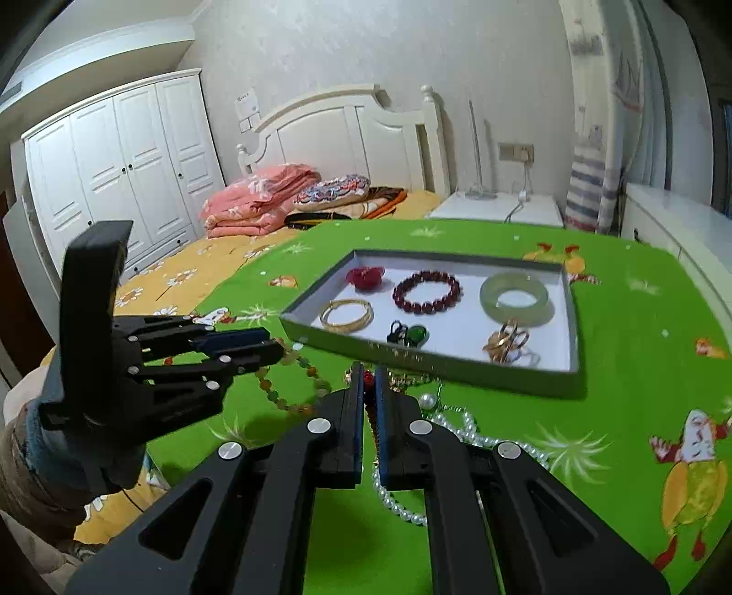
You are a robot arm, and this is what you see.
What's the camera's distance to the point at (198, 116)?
173.2 centimetres
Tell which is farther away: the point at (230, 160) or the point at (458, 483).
the point at (230, 160)
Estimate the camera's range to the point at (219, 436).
21.4 centimetres
